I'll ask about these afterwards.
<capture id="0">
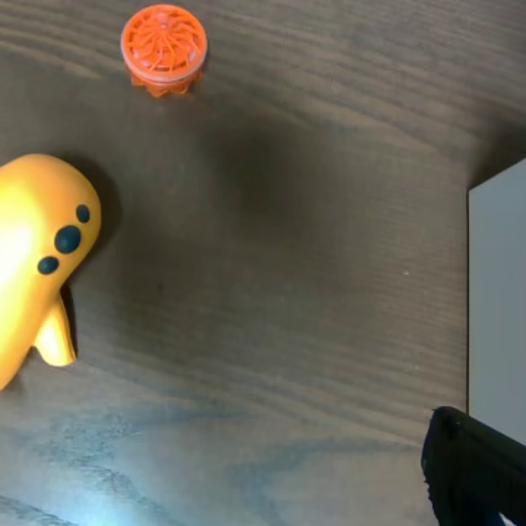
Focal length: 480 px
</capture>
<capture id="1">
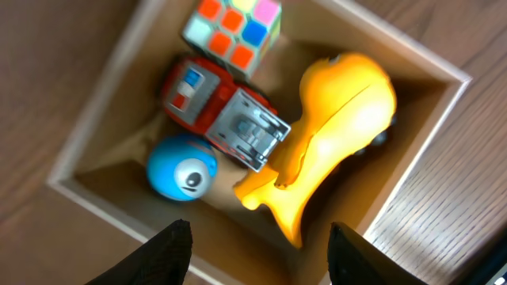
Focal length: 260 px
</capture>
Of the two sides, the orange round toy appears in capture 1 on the right.
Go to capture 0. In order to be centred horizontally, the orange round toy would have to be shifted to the right.
